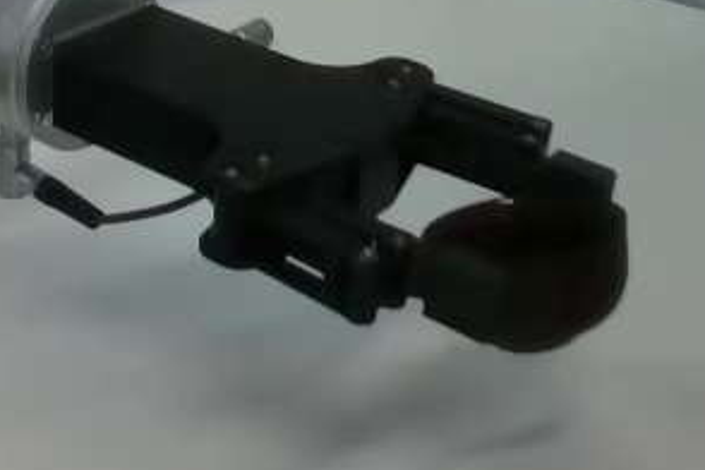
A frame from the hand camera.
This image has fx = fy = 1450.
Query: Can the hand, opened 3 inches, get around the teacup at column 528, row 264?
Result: Yes.
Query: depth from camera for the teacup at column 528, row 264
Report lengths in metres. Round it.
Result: That's 0.33 metres.
